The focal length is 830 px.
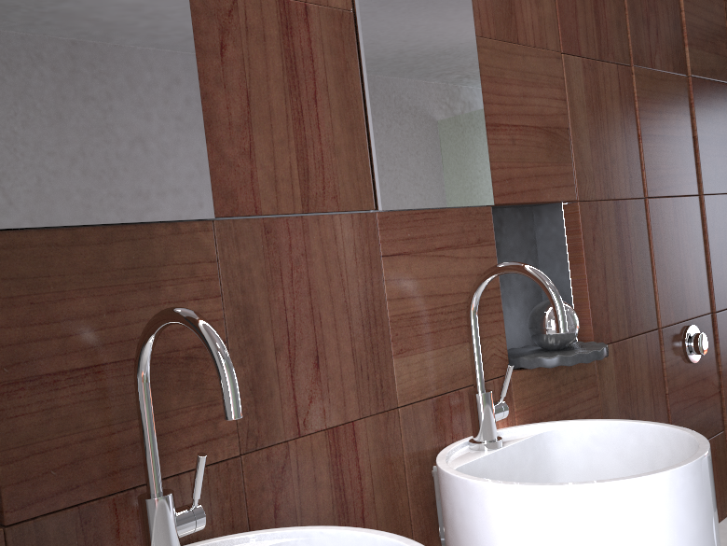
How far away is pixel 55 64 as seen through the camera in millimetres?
956

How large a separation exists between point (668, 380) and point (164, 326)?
4.85 ft

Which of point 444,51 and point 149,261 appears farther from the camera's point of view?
point 444,51

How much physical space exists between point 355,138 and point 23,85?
1.73 ft

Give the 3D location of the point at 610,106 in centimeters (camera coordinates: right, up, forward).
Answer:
(57, 38, 191)

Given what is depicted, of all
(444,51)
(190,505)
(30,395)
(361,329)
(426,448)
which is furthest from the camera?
(444,51)

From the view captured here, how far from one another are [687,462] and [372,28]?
0.81 metres

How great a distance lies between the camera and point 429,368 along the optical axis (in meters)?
1.39

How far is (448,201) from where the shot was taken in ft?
4.77

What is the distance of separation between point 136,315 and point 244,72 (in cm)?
38

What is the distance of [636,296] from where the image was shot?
193 cm

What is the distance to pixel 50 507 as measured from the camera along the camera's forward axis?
917 millimetres

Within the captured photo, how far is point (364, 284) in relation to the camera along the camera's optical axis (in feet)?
4.25

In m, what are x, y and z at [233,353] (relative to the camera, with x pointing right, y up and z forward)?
(-0.17, -0.11, 1.11)

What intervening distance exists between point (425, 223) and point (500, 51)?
1.41ft

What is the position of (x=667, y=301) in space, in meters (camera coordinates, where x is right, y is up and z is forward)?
(0.75, -0.07, 2.04)

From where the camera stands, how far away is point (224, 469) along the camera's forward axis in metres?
1.08

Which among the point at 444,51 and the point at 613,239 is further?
the point at 613,239

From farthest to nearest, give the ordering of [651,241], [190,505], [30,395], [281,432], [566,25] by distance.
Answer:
[651,241]
[566,25]
[281,432]
[190,505]
[30,395]

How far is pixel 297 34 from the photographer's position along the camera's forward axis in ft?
4.05

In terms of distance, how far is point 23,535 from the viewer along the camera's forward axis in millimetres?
894

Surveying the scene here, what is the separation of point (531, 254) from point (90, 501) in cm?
117

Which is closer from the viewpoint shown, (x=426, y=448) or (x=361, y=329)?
(x=361, y=329)
